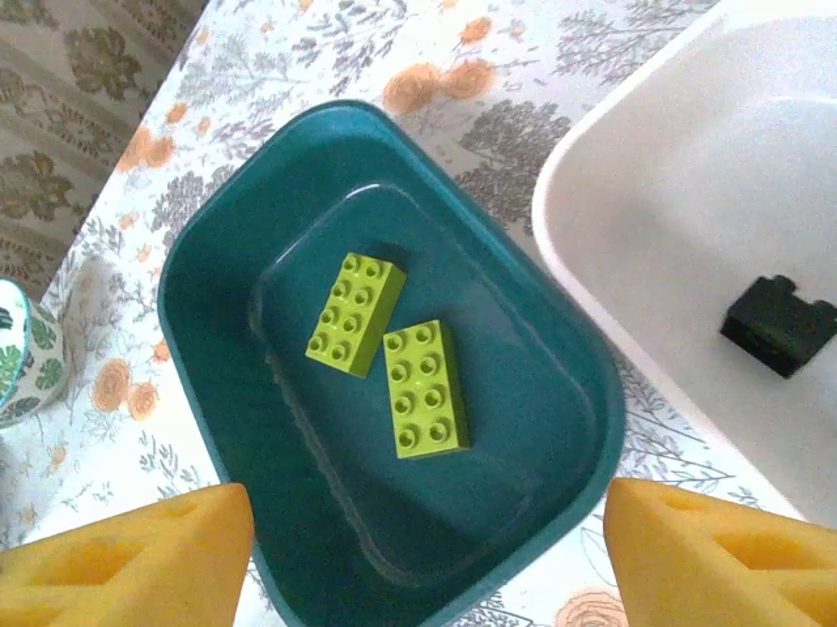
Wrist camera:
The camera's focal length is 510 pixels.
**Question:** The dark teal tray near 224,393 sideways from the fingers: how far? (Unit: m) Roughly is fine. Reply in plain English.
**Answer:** I need to move sideways to line up with the dark teal tray near 224,393, and the move is 0.10 metres left.

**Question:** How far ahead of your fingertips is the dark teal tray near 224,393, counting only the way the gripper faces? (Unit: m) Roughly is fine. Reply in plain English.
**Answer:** The forward offset of the dark teal tray near 224,393 from the gripper's fingertips along the gripper's axis is 0.15 metres.

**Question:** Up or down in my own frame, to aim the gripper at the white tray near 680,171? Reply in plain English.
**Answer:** In gripper coordinates, the vertical direction toward the white tray near 680,171 is up.

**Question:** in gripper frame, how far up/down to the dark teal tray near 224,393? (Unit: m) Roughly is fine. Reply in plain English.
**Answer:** The up/down move of the end effector in its own frame that lines it up with the dark teal tray near 224,393 is 0.08 metres down.

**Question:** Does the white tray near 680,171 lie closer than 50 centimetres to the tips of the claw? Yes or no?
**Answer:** Yes

